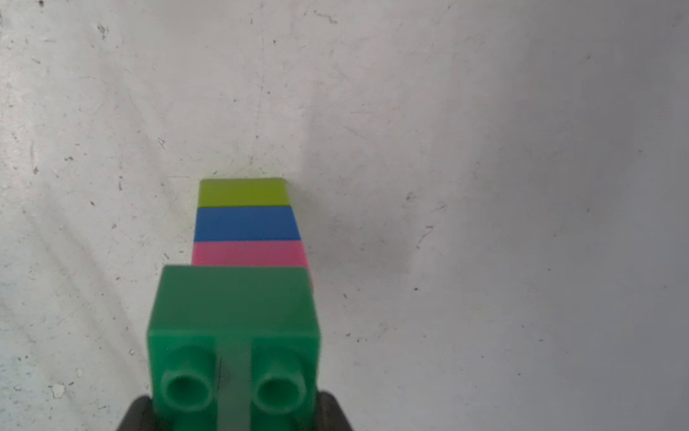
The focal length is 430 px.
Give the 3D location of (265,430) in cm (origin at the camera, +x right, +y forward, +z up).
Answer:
(-1.7, 8.8, -4.0)

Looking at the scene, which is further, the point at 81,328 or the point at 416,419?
the point at 416,419

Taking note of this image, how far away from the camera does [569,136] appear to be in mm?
177

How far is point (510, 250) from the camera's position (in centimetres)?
19.7

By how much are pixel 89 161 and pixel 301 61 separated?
0.265ft

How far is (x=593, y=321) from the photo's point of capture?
0.23 meters

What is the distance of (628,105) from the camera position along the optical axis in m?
0.18

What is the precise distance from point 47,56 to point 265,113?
73 millimetres

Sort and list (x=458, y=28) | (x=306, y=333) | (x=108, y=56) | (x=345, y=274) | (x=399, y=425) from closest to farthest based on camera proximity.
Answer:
(x=306, y=333), (x=108, y=56), (x=458, y=28), (x=345, y=274), (x=399, y=425)

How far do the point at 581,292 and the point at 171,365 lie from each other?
18.8 cm

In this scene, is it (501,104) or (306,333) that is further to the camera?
(501,104)

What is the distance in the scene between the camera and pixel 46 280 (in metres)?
0.15

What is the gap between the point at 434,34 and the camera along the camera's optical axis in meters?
0.14

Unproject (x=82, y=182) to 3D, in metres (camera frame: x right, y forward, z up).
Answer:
(-0.094, 0.136, 0.011)

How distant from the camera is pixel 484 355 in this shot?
22.4 cm

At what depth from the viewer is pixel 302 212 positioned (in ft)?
0.54

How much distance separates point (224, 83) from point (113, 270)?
0.08 meters

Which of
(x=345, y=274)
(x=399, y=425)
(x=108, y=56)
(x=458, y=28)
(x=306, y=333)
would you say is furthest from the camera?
(x=399, y=425)

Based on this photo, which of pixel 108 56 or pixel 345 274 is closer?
pixel 108 56

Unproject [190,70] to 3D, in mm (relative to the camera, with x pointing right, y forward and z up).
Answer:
(-50, 129, 44)

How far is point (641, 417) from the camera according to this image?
0.884 ft

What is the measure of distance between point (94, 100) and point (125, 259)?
6.1cm
